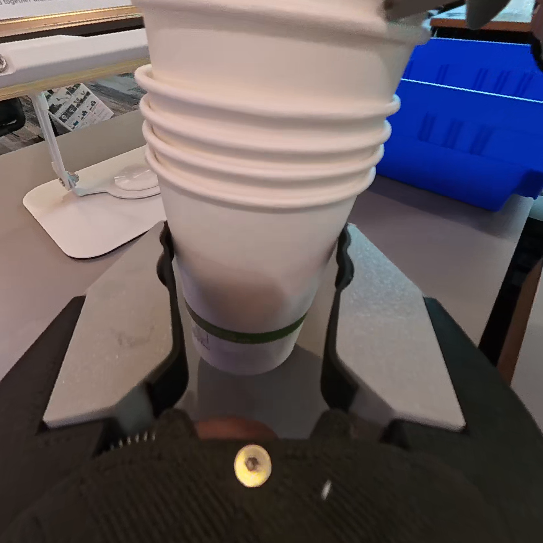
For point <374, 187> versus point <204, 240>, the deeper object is point <374, 187>.
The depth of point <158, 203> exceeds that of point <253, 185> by 23.2 cm.
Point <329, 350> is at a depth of 7.6 cm.
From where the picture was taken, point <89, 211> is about 30.5 cm away.
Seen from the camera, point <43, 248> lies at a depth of 27.2 cm.
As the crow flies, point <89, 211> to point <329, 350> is 31.6 cm.
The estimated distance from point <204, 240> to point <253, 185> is 2.8 cm.
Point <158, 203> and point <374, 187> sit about 23.4 cm from each other.
